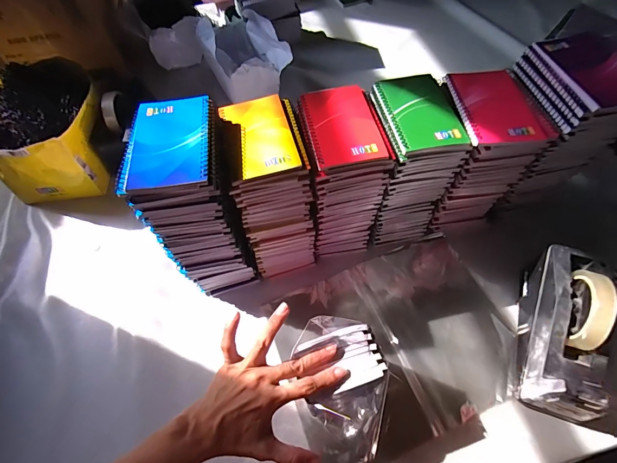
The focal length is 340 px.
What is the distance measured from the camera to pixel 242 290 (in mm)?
540

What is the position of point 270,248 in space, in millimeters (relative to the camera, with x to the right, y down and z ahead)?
(-55, 24, 486)

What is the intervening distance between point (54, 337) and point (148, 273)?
0.539 ft

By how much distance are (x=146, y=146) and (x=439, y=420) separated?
49.4 centimetres

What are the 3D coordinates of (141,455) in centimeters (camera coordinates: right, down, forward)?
(-14.8, 19.8, 29.7)

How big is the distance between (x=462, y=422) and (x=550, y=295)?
0.656 feet

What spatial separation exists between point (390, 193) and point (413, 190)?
0.033m

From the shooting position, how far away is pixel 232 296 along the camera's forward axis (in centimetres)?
54.0

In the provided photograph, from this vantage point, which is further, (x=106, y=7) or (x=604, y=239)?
(x=106, y=7)

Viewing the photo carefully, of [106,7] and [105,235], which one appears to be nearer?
[105,235]

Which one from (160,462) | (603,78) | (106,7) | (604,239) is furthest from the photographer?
(106,7)

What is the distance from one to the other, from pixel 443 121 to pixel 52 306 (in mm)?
640

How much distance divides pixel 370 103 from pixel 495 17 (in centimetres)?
72.8

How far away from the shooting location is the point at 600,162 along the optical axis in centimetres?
53.5

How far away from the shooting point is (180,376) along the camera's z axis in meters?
0.488

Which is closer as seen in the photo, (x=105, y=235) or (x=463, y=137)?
(x=463, y=137)

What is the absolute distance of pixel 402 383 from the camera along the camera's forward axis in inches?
18.49

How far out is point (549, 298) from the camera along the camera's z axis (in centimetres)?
43.5

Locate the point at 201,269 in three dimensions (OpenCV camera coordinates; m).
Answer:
(-0.152, 0.055, 0.480)

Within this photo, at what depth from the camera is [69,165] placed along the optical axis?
1.846 ft

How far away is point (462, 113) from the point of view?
1.339 ft

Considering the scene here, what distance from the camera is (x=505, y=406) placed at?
44.1 centimetres

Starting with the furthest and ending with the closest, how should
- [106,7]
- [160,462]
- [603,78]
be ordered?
[106,7] > [603,78] > [160,462]
